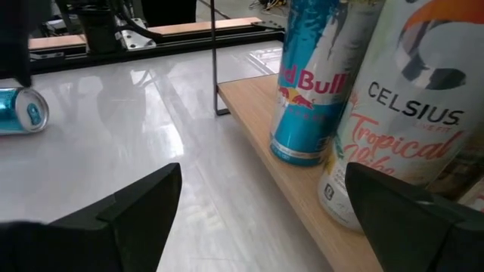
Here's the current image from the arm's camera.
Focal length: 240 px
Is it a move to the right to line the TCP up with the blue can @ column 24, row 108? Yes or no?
No.

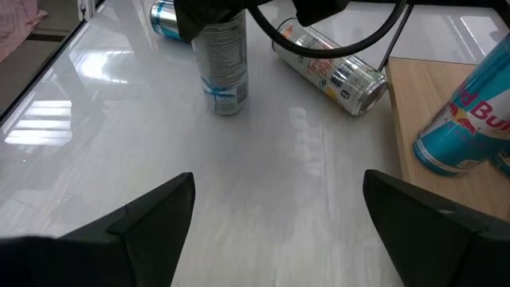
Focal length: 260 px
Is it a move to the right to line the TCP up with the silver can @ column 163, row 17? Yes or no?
No.

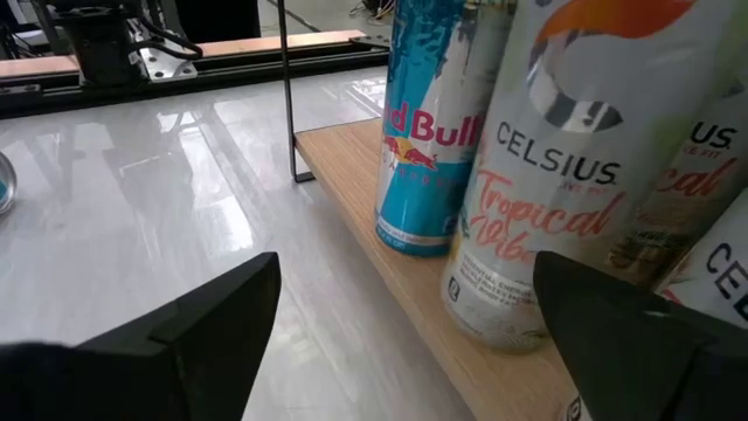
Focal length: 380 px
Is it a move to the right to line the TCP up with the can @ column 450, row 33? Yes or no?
Yes.

